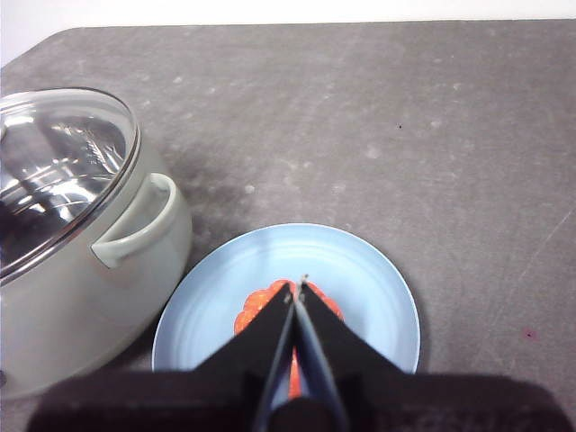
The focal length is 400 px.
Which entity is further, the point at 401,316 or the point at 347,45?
the point at 347,45

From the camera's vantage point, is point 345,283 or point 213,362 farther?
point 345,283

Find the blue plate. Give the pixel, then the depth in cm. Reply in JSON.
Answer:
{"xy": [379, 280], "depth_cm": 33.4}

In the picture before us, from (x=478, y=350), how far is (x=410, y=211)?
142mm

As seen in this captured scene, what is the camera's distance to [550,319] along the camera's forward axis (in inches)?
11.88

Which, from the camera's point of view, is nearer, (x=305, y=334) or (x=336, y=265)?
(x=305, y=334)

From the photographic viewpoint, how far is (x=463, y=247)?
35.6cm

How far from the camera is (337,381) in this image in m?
0.072

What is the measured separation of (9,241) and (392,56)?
0.534 metres

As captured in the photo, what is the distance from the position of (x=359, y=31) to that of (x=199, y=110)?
302mm

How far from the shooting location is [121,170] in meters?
0.285

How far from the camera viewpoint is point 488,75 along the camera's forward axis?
52.6 centimetres

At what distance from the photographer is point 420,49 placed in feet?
1.972

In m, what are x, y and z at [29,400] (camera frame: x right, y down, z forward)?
(-0.213, 0.148, 0.324)

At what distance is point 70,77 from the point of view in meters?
0.729

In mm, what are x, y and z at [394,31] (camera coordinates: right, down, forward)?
(159, -295, 653)

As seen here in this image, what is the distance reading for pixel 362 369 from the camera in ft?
0.259

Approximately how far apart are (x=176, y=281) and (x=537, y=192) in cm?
33.9
